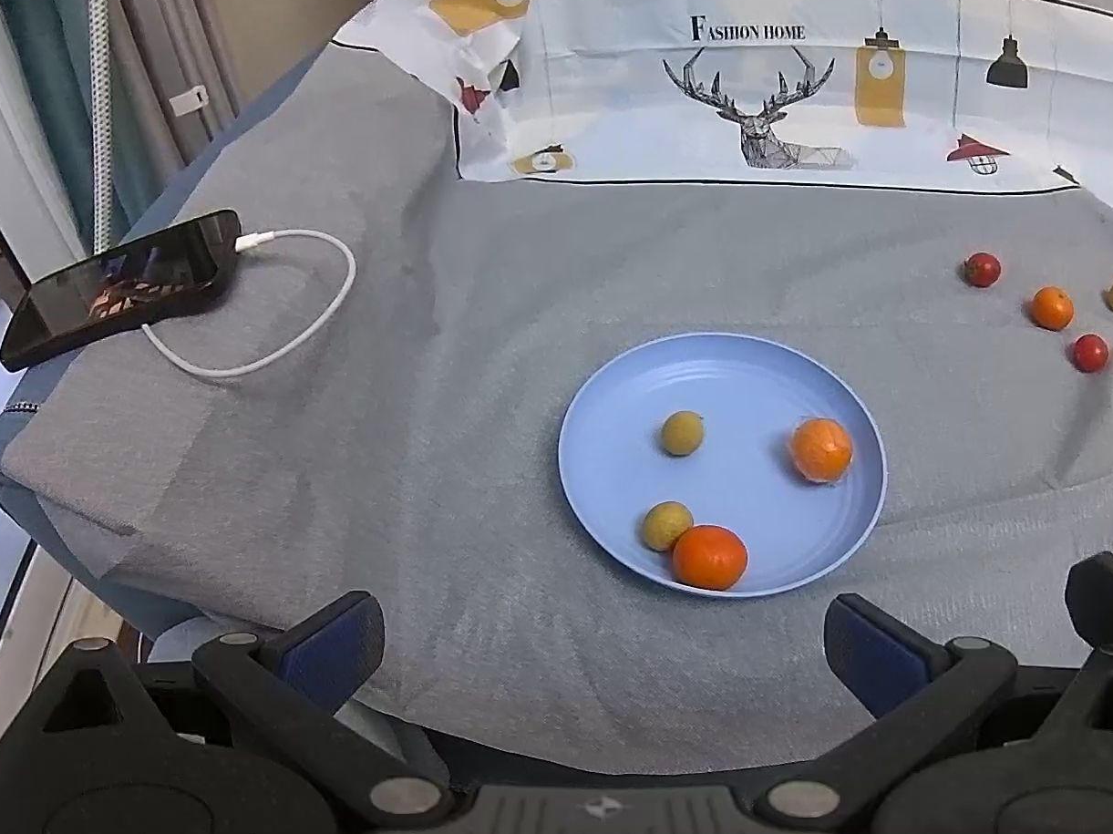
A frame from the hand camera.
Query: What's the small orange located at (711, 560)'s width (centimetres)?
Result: 3.9
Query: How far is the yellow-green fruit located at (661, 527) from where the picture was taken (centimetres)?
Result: 36.4
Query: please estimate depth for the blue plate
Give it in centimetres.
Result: 43.9
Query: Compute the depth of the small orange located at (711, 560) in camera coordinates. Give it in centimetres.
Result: 34.0
